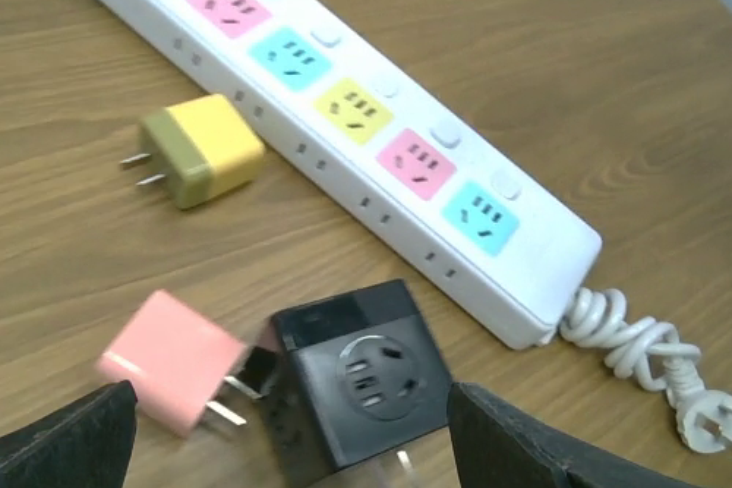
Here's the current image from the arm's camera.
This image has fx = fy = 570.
(1) Sweeping the gripper from the image's left edge toward its right edge, which object does it meet first, the pink plastic adapter at (174, 356) or the black square plug adapter at (347, 375)?
Solution: The pink plastic adapter.
(2) If the black square plug adapter at (347, 375) and the pink block at (224, 2) were slid sideways until both sat on one line of sight from the camera, which would be hidden behind the other, the pink block at (224, 2) or the black square plug adapter at (347, 375)?
Solution: The pink block.
(3) Would pulling the pink plastic adapter at (174, 356) to the left bring it closer to the centre of the photo?
Solution: No.
(4) Which direction, as seen by the camera, would carry the yellow-and-olive two-pin plug away from the black square plug adapter at (347, 375) rather than toward it: right or left?
Solution: Left.
(5) In a horizontally flipped print of this photo, which half, right or left, should you tell a friend to check for the pink block at (224, 2)?
Solution: Right.
